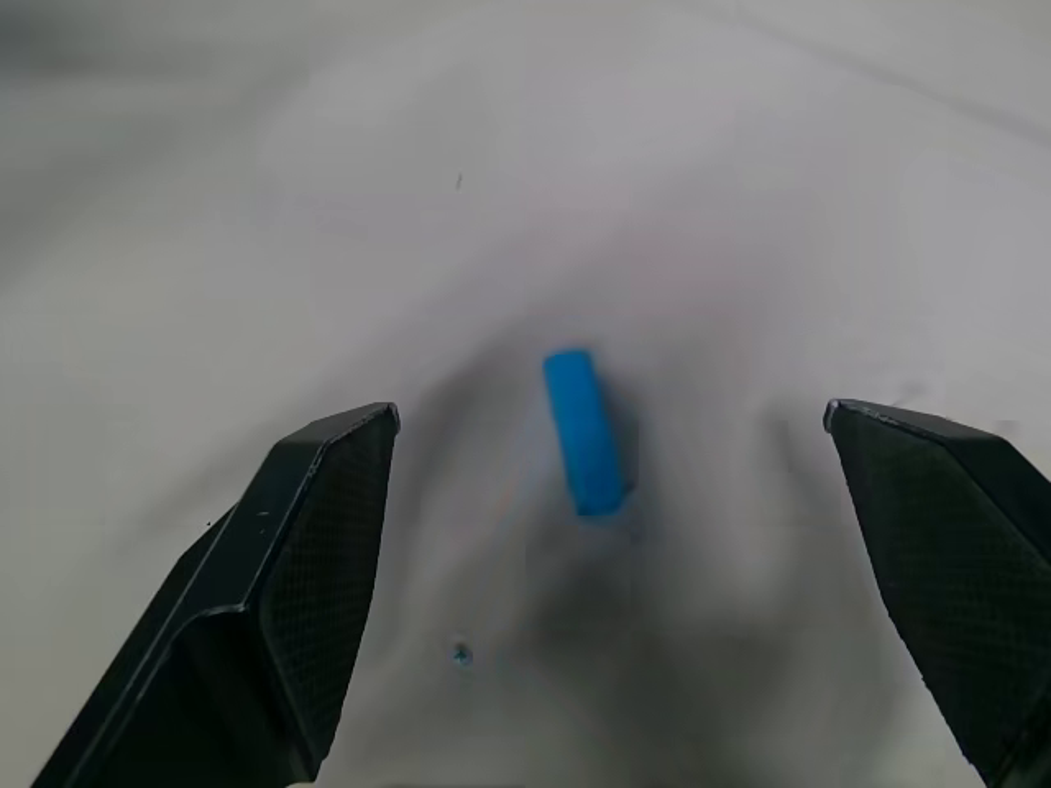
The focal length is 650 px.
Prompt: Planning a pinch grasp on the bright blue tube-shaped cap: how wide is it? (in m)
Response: 0.011

